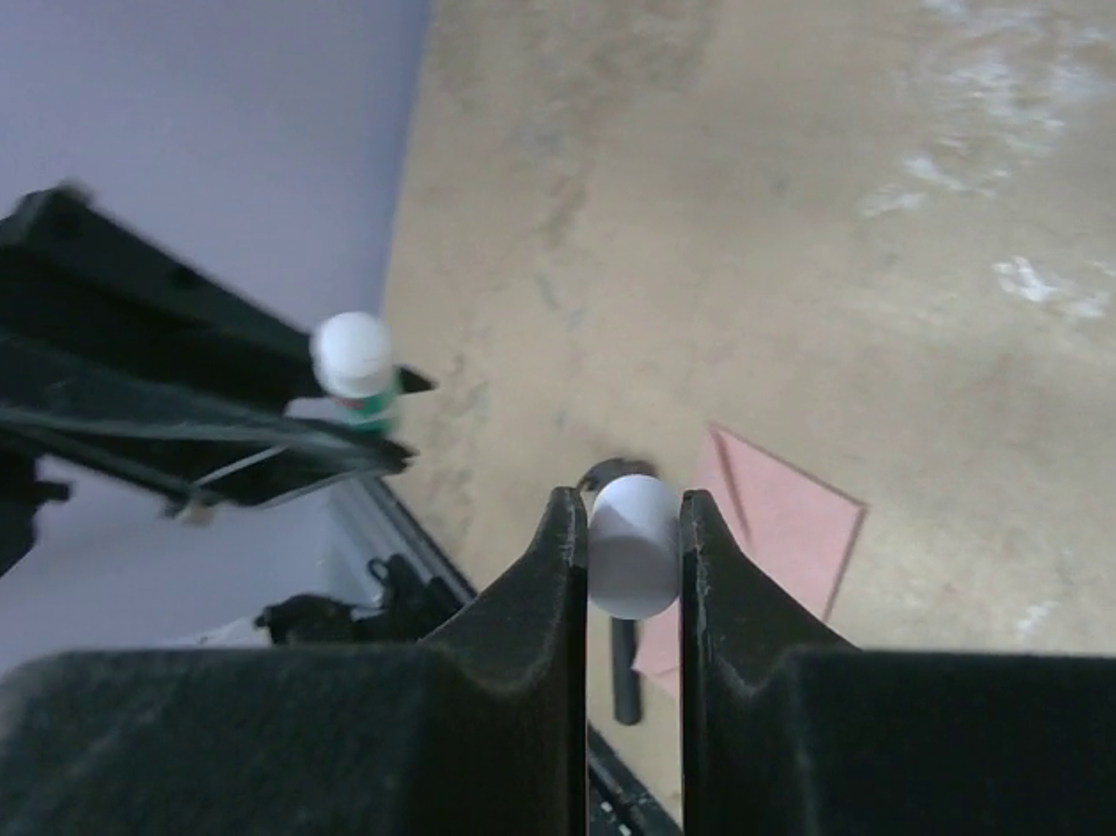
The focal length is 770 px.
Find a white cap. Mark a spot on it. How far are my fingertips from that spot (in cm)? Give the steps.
Where the fingertips would meet: pixel (637, 557), depth ≈ 14.8 cm
White cap: pixel (348, 339), depth ≈ 19.7 cm
Forward = object depth - fingertip depth = 19.7 - 14.8 = 4.9 cm
Right of the fingertips ≈ -7.5 cm
Down from the fingertips ≈ -4.7 cm
Total distance = sqrt(forward^2 + right^2 + down^2) = sqrt(4.9^2 + (-7.5)^2 + (-4.7)^2) = 10.1 cm
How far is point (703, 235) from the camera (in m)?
0.443
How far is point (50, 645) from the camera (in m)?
0.779
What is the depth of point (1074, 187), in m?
0.293
